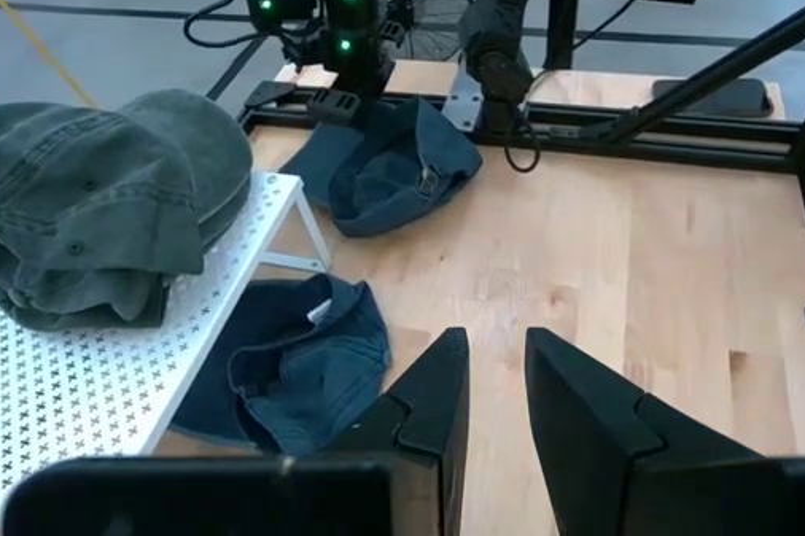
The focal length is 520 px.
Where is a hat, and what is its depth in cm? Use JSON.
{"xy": [93, 196], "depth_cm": 35.5}
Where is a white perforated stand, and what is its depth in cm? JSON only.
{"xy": [46, 398], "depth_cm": 36.2}
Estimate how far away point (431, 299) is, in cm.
55.1
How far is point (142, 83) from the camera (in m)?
2.487
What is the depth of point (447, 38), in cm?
209.0
